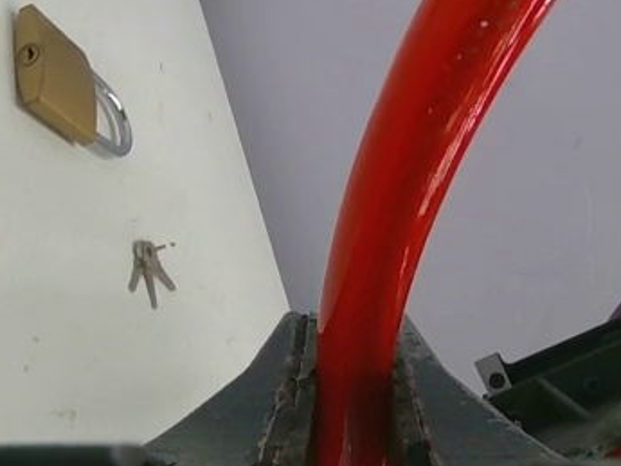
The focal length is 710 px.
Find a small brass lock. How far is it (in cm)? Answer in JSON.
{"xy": [62, 92], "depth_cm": 38.8}
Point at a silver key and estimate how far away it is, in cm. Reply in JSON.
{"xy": [146, 267], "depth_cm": 44.8}
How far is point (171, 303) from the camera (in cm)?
47.0
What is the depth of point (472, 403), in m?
0.09
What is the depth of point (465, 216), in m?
0.74
